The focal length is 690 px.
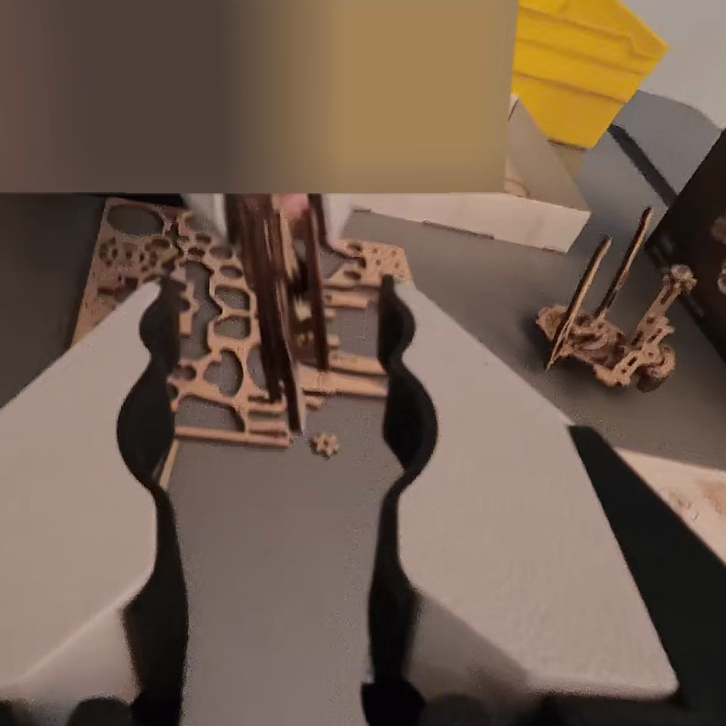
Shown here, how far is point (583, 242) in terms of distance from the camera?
0.527m

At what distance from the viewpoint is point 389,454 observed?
0.316 metres

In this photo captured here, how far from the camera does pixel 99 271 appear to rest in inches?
13.06

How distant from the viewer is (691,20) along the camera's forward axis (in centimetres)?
300.6

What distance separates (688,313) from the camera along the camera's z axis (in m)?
0.499

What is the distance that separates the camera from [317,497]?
0.937ft

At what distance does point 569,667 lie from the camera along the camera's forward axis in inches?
2.66

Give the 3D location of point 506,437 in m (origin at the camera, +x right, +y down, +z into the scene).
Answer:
(0.018, 0.010, 0.094)

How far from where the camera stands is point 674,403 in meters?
0.417

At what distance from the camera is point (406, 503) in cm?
8.2

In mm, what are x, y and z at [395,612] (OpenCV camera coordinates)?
(3, 26, 74)
